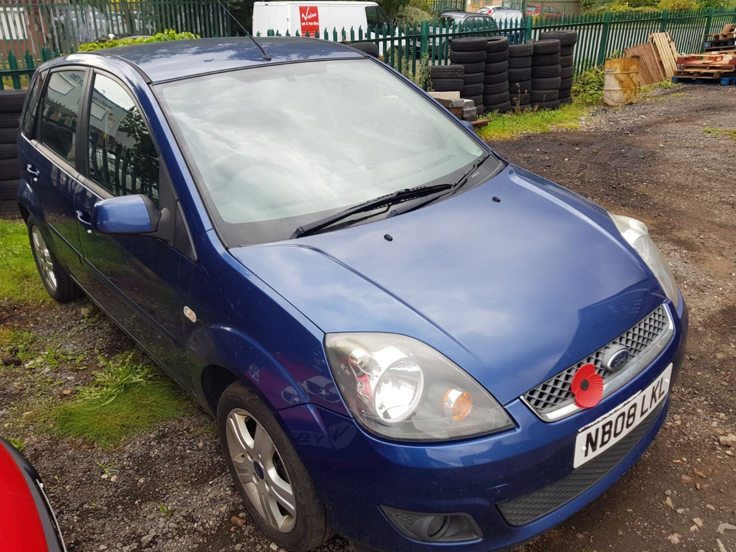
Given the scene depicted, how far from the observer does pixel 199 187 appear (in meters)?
2.39

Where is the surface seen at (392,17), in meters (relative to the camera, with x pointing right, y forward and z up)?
(0.96, 24.33, 10.37)

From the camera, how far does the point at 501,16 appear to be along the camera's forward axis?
24.1 metres

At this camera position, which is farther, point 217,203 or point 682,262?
point 682,262

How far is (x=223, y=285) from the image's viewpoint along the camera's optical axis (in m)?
2.19

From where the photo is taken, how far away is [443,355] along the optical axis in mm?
1851

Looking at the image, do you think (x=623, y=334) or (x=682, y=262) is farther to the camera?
(x=682, y=262)

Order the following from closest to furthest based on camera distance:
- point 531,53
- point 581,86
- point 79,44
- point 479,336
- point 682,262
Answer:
point 479,336 → point 682,262 → point 531,53 → point 581,86 → point 79,44

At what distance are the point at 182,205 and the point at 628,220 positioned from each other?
201 cm

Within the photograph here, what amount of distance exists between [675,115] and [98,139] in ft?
34.2

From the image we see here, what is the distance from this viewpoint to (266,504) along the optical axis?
2.28m

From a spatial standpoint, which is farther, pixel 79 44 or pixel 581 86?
pixel 79 44

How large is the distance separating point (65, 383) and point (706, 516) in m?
3.29

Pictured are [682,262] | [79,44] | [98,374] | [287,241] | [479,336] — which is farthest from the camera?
[79,44]

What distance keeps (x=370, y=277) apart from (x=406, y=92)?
5.38ft

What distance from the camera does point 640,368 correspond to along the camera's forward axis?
2.09 meters

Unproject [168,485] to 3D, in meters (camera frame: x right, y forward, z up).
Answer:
(-0.88, 2.70, -0.93)

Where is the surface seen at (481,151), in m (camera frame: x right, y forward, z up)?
(0.59, 3.17, 0.65)

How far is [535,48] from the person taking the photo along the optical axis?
34.3 ft

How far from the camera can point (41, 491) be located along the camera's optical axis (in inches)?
78.7

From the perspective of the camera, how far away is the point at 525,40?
12065mm

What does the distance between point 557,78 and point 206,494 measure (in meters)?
10.2

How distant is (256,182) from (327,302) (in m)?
0.77
